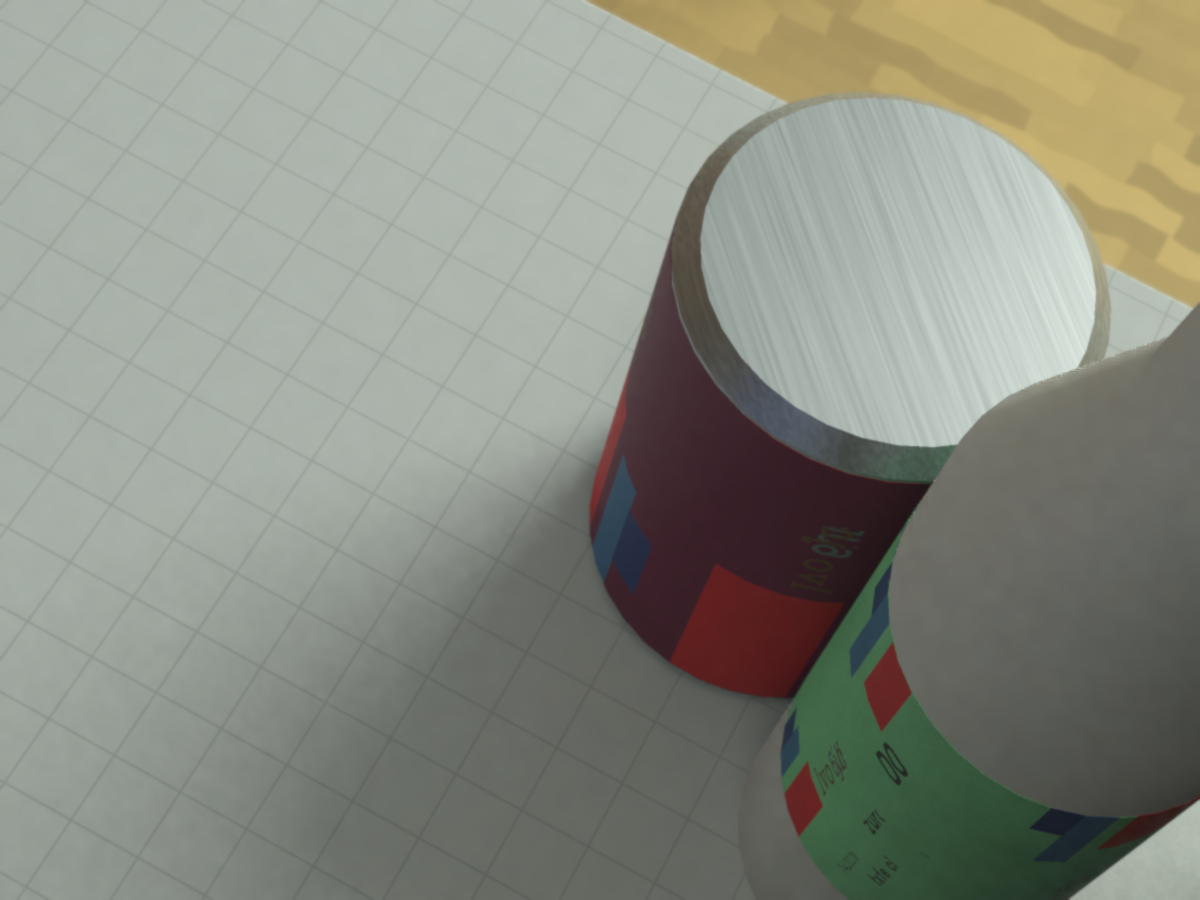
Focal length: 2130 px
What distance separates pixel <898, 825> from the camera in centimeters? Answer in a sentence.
From the look of it, pixel <898, 825> is 33.6 centimetres from the camera.

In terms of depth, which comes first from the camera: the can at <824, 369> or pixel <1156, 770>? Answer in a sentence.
Of the can at <824, 369> and pixel <1156, 770>, the one in front from the camera's view is pixel <1156, 770>.

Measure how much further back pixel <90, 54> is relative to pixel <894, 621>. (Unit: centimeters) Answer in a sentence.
From the viewpoint, pixel <90, 54> is farther than pixel <894, 621> by approximately 16.4 centimetres.

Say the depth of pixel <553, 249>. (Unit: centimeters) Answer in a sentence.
From the lens, pixel <553, 249> is about 46.9 centimetres away.

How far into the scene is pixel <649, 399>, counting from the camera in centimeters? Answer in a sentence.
Seen from the camera, pixel <649, 399> lies at a depth of 36.9 centimetres.

